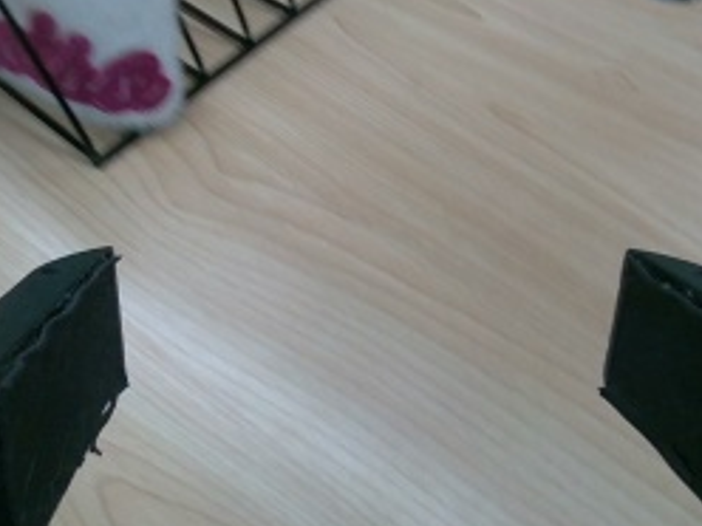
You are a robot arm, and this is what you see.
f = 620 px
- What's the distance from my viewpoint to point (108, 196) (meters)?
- 0.241 metres.
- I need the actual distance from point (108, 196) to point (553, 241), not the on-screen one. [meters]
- approx 0.179 metres
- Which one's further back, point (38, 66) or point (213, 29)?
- Farther: point (213, 29)
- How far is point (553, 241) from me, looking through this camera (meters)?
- 0.250 metres from the camera.
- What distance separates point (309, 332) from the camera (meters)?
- Depth: 0.220 metres.
